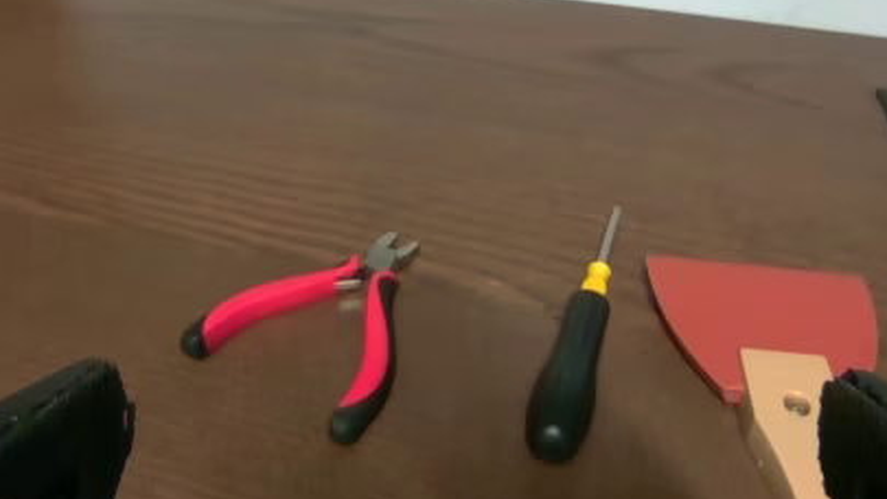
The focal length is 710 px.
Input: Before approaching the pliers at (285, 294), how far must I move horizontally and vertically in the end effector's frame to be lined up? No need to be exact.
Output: The alignment correction needed for the pliers at (285, 294) in gripper coordinates is 8 cm to the left and 12 cm down.
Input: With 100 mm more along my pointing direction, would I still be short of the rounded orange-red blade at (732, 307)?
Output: yes
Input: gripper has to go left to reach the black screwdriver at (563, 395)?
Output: no
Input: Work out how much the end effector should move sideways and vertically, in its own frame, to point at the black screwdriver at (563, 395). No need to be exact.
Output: The alignment correction needed for the black screwdriver at (563, 395) in gripper coordinates is 3 cm to the right and 12 cm down.
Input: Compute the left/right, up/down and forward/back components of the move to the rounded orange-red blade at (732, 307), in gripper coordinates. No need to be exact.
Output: Move 11 cm to the right, 12 cm down and 17 cm forward.
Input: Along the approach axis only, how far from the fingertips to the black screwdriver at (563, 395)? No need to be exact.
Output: 13 cm from the fingertips.
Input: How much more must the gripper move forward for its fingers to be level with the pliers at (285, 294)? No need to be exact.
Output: About 18 cm along the axis.
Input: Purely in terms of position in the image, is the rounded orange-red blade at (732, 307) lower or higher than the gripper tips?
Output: In the image, the rounded orange-red blade at (732, 307) appears higher than the gripper tips.
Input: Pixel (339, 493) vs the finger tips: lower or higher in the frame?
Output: Pixel (339, 493) is lower in the frame.
